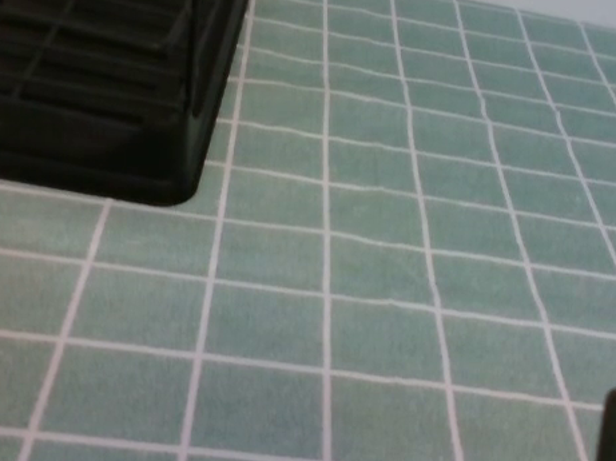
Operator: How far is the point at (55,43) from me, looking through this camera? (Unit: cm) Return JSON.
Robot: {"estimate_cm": 36.7}
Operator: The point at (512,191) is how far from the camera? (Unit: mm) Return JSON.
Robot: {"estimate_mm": 365}
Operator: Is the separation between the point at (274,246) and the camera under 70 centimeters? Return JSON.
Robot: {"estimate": true}
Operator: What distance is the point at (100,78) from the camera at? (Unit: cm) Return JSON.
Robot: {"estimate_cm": 35.2}
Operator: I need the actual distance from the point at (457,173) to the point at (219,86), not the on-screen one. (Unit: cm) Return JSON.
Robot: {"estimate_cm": 11.5}
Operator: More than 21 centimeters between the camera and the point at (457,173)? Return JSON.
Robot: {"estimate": true}
